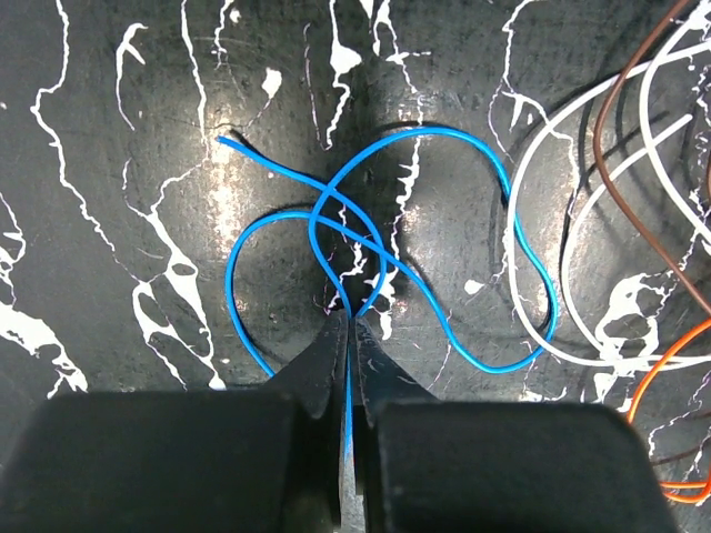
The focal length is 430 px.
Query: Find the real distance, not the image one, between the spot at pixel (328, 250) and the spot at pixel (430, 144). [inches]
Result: roughly 1.8 inches
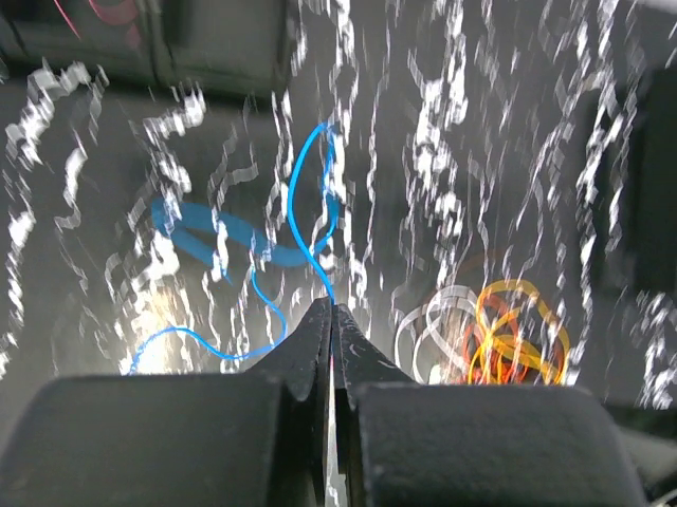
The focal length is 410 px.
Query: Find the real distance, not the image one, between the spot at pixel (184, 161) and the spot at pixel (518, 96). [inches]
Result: roughly 15.3 inches
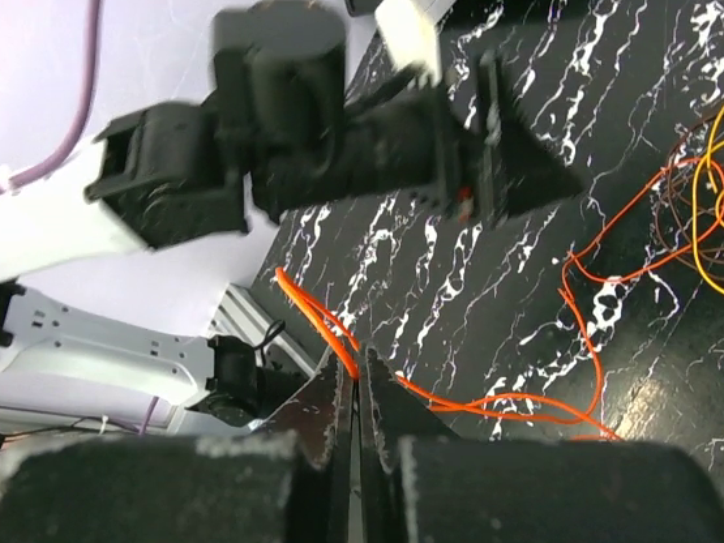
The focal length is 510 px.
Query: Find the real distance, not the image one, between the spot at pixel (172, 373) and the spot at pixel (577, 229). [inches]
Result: roughly 15.7 inches
